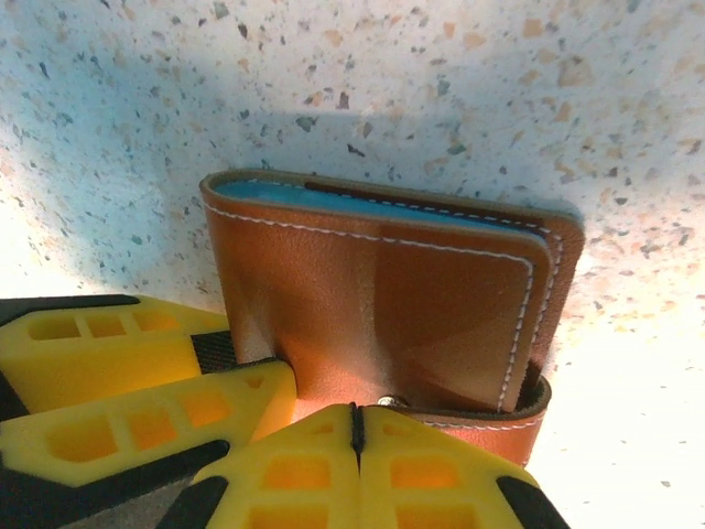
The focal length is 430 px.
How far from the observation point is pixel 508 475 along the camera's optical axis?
2.47 inches

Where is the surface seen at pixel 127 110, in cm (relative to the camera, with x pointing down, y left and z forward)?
(-3.9, 5.6, 10.5)

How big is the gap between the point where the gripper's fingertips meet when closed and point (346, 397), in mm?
16

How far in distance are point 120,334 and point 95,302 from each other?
0.011 m

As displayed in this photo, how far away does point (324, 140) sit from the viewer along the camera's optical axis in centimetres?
9.2

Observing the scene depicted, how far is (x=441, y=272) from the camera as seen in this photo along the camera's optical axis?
0.080 meters

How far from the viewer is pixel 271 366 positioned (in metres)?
0.109

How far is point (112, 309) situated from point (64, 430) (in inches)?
1.70

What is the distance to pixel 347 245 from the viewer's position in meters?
0.084

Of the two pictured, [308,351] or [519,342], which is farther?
[308,351]

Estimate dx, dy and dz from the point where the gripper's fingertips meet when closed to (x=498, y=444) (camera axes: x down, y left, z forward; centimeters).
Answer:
(0.5, -3.1, 0.3)

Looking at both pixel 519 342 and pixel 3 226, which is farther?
pixel 3 226

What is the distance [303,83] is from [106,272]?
10.0cm

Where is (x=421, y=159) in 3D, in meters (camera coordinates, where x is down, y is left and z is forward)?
(-0.022, -0.014, 0.087)

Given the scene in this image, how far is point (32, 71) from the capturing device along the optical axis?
0.108m

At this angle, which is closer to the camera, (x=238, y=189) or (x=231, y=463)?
(x=231, y=463)

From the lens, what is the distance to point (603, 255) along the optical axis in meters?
0.085

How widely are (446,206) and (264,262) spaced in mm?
39

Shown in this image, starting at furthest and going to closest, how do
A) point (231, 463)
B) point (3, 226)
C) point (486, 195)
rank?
1. point (3, 226)
2. point (486, 195)
3. point (231, 463)

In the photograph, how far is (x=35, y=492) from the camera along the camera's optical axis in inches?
2.56

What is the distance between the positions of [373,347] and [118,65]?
0.088m

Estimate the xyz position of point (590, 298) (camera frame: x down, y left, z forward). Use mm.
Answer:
(6, -50, 91)

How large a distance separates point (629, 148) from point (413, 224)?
3.9 cm

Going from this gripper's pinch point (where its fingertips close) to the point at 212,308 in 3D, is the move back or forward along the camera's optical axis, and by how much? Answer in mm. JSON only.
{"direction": "forward", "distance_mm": 42}

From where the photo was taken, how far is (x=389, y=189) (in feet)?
0.300

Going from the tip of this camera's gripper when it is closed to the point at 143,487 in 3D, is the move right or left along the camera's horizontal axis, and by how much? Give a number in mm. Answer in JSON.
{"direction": "left", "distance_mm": 37}

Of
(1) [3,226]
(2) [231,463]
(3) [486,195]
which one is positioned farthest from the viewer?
(1) [3,226]
